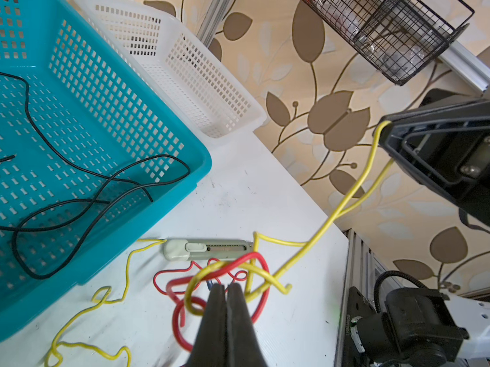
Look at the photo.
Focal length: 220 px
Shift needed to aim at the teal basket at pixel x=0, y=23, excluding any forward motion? Left 29.5 cm / up 12.2 cm
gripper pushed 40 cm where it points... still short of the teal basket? No
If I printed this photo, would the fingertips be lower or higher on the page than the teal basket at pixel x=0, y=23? Lower
